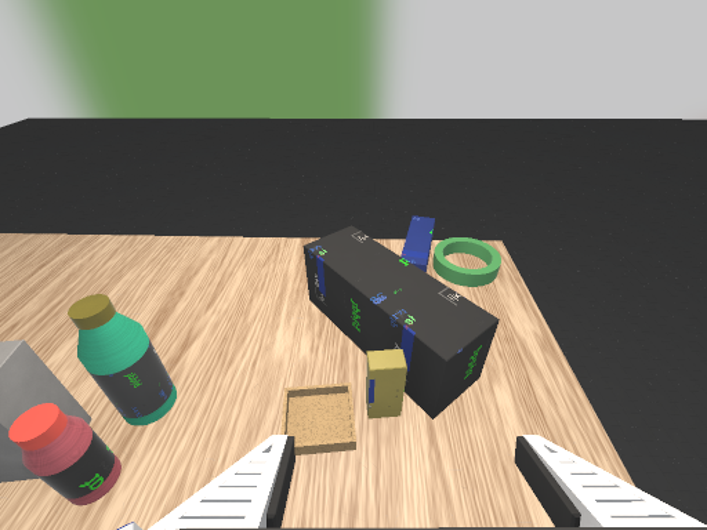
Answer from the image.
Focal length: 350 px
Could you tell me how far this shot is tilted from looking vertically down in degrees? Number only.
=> 53
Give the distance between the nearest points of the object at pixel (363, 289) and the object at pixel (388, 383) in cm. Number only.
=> 1
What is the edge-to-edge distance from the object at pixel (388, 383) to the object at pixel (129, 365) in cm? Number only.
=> 21
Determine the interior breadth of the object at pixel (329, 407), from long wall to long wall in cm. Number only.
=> 6
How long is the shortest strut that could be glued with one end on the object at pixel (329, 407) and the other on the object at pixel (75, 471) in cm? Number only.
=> 15
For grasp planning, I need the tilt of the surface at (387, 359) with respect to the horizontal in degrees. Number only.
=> 0
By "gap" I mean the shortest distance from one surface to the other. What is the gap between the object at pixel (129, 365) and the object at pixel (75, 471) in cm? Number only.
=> 3
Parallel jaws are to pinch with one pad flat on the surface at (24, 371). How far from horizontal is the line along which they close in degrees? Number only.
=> 0
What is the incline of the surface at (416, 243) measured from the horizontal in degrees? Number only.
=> 0
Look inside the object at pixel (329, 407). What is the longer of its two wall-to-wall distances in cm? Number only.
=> 6
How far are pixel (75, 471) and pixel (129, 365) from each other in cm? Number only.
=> 8
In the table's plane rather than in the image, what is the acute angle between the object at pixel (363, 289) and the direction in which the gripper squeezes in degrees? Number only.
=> 52
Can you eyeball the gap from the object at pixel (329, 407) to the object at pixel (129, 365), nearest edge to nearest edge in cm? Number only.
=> 12
